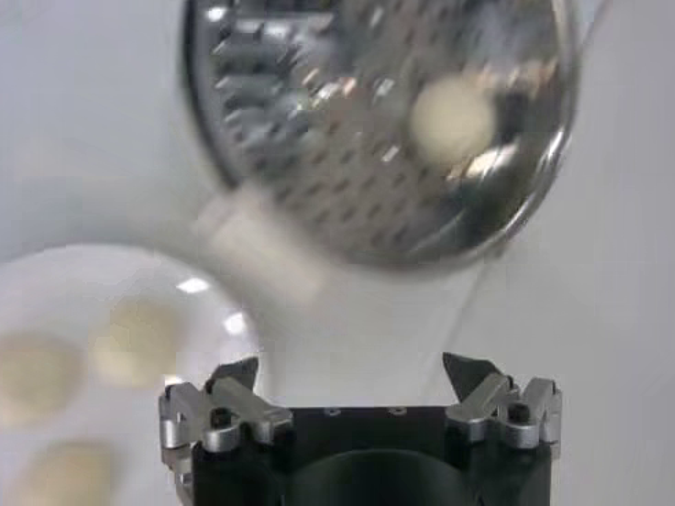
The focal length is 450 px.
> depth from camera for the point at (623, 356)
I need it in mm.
Along the camera's viewing axis, the point at (623, 356) is 595 millimetres out.
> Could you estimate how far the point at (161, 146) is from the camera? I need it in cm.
The point at (161, 146) is at a depth of 43.7 centimetres.
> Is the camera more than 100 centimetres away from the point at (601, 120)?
Nope
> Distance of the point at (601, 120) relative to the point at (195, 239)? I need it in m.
distance from the point at (195, 239) to the point at (601, 120) is roughly 0.541 metres
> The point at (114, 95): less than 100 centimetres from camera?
Yep
